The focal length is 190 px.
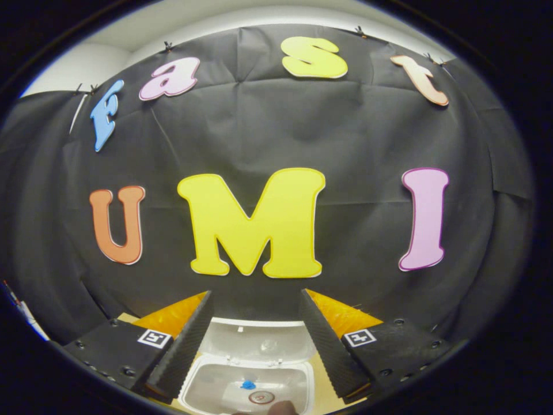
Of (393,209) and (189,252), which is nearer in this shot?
(393,209)

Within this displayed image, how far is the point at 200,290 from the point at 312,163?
0.473m

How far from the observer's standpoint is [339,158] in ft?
1.295

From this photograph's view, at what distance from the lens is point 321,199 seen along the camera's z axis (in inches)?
15.84

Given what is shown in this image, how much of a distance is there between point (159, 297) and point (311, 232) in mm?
520

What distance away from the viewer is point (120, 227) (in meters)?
0.430

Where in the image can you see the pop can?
[261,397]

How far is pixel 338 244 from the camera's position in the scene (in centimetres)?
40.8

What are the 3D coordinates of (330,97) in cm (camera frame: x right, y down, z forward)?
(14.7, -32.0, 37.6)

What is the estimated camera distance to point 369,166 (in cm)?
39.1

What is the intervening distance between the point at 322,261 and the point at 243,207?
23.6 centimetres

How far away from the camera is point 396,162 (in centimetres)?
38.0

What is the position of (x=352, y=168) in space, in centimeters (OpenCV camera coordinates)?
(17.9, -10.2, 39.4)

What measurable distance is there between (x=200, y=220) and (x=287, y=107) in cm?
38.0

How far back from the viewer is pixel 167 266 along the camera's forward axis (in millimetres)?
431

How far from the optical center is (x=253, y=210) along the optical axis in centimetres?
40.9
